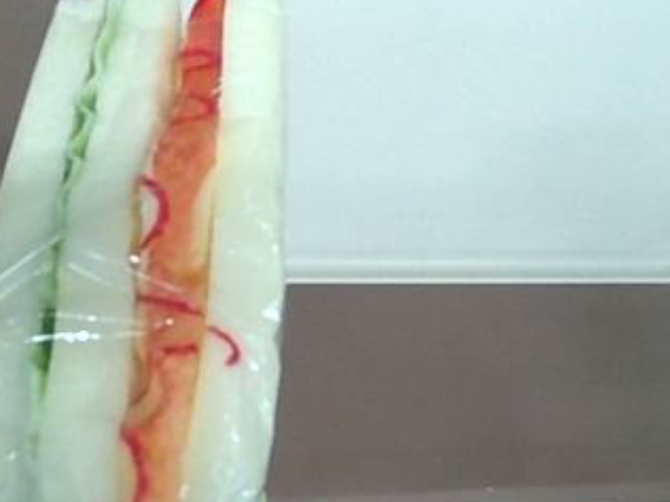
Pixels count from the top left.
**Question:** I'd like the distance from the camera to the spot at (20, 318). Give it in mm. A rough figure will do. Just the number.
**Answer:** 124

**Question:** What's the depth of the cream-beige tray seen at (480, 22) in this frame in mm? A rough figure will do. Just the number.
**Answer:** 475

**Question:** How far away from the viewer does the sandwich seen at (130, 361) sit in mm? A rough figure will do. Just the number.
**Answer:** 120

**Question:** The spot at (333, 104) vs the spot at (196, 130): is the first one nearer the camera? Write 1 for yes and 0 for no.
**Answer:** 0

